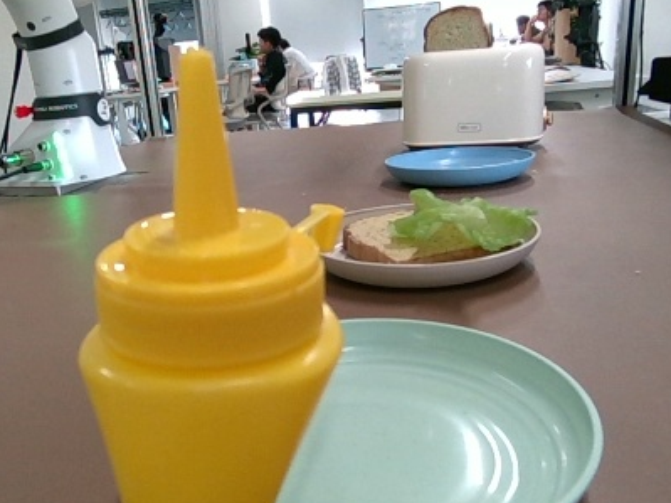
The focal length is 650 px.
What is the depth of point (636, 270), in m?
0.494
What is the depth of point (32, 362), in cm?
43.2
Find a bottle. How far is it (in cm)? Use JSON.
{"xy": [202, 369], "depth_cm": 9.4}
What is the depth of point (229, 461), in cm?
9.7
